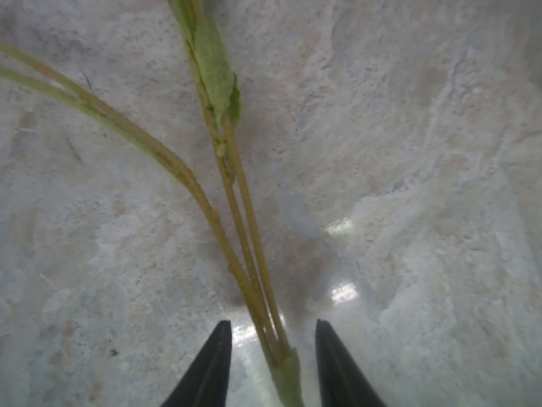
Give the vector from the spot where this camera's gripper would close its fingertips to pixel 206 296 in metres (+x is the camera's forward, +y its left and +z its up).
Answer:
(0.014, 0.030, 0.009)

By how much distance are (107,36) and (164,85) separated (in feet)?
0.090

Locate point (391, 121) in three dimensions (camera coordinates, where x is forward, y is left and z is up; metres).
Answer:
(0.093, -0.049, 0.032)

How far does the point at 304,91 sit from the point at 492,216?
0.096m

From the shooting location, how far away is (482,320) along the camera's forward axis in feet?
0.348

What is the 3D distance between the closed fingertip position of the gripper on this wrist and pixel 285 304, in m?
0.016

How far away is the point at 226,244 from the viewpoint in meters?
0.103

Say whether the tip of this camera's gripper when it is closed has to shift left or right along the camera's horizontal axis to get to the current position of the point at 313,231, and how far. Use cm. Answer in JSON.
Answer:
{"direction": "right", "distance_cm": 1.9}

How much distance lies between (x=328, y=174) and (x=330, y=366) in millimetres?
66

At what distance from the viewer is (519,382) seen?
11.1 cm

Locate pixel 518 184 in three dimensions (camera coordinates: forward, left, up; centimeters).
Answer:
(9.5, -10.5, 0.8)

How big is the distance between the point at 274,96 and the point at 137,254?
0.294ft

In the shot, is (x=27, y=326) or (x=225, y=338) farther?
(x=27, y=326)

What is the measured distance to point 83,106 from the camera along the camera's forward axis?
0.315ft

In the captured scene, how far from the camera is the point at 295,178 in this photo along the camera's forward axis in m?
0.098

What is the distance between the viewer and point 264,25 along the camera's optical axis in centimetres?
8.9

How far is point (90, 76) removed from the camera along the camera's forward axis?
0.308 feet

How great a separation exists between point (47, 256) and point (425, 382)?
0.191 m

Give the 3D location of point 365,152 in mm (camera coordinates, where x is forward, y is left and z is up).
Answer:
(95, -40, 20)

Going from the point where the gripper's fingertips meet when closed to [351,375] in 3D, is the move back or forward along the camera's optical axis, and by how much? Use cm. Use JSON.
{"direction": "back", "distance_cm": 3.0}

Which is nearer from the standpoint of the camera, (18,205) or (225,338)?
(225,338)

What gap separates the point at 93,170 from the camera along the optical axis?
0.100 meters

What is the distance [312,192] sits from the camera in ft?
0.323

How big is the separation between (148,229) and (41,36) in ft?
0.274
